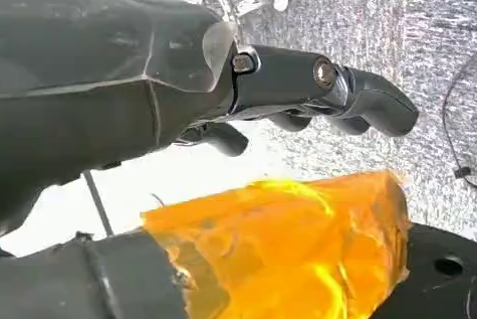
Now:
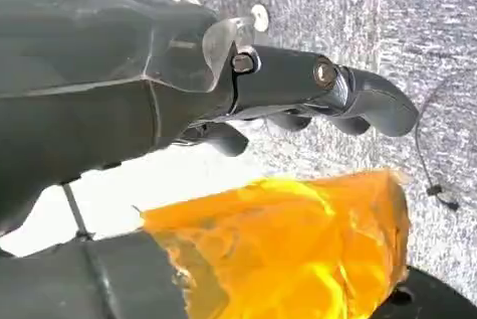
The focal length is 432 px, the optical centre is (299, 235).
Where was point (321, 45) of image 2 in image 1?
[343, 23]
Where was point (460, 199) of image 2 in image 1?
out of view
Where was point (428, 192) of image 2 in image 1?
[456, 175]
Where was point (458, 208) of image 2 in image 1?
out of view
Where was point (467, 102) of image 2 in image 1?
out of view
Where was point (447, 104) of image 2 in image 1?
out of view
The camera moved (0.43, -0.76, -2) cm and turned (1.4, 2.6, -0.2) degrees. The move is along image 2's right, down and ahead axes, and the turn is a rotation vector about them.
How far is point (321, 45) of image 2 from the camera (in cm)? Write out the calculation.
In image 1: (343, 23)
Lens distortion: small
Without the rotation = (343, 23) rotated by (-1.4, -2.6, 0.2) degrees = (324, 37)
Disparity in y = 37 - 45 = -8 px, too small to triangulate
Depth by eye ≈ 78.8 cm
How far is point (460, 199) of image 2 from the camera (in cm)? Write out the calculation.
In image 1: out of view, so can't triangulate
Depth by eye ≈ 70.8 cm
